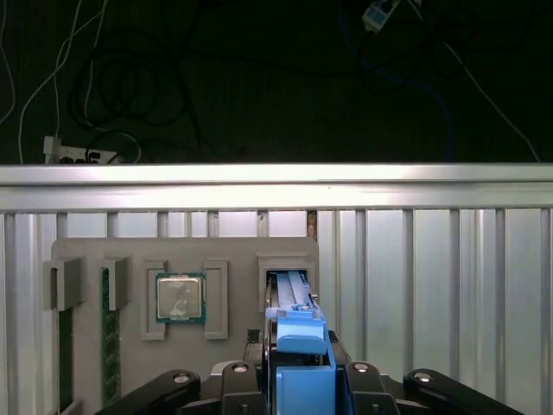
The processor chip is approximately 34 millimeters in width.
